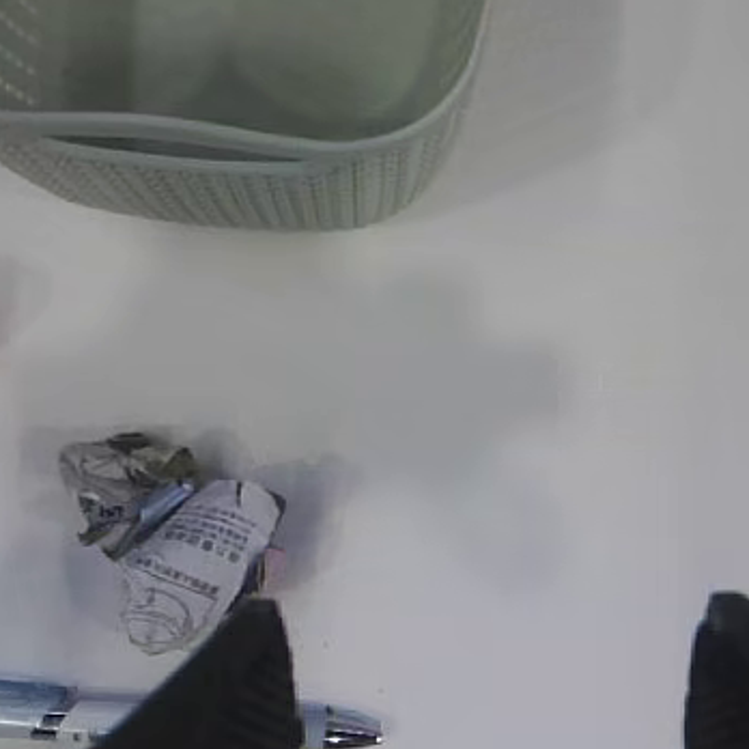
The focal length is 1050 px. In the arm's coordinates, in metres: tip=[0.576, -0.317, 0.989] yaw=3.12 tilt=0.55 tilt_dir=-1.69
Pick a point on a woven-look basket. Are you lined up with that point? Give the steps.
Woven-look basket: pixel (218, 78)
Where the gripper would land: (433, 569)
Gap right in the image ≈ -0.069 m
Gap up in the image ≈ 0.160 m
Image right, in the arm's axes = (cos(yaw), sin(yaw)) = (cos(3.12), sin(3.12)) = (-1.000, 0.022)
Image up, in the arm's axes = (-sin(yaw), cos(yaw)) = (-0.022, -1.000)
Move = gap right * image right + gap up * image up = -0.069 * (-1.000, 0.022) + 0.160 * (-0.022, -1.000) = (0.065, -0.162) m
New position = tip + move = (0.576, -0.317) + (0.065, -0.162) = (0.641, -0.479) m
Length of the move = sqrt(0.065^2 + (-0.162)^2) = 0.175 m
Lined up (within 0.02 m)? 0.175 >= 0.02, so no
